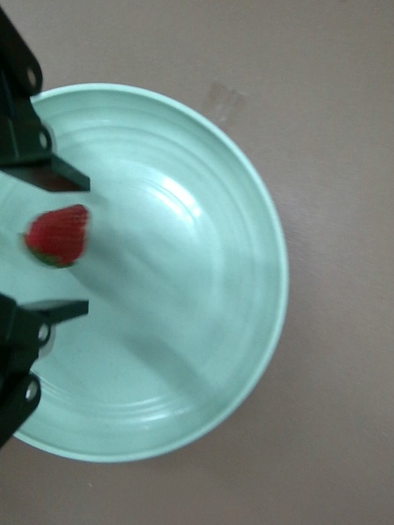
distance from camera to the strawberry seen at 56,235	157 mm
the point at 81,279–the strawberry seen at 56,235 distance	37 mm
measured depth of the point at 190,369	180 mm
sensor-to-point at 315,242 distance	180 mm
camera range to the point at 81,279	186 mm
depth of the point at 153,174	180 mm
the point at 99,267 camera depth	185 mm
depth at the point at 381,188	175 mm
